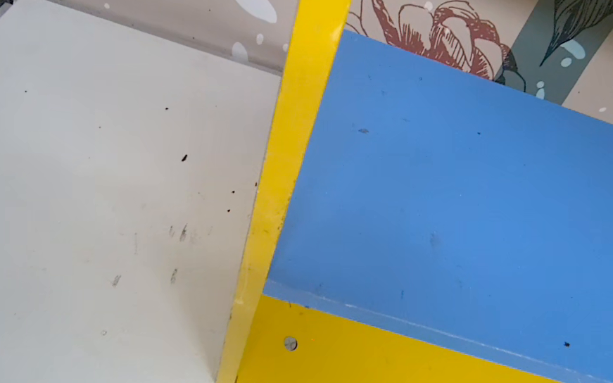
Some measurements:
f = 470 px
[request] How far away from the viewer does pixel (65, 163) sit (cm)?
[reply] 39.6
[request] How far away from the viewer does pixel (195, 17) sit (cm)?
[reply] 54.1
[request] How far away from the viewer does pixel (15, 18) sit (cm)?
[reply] 48.5
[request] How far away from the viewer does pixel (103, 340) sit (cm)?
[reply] 31.7
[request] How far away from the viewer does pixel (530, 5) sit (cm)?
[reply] 48.1
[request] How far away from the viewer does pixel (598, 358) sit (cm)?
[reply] 22.4
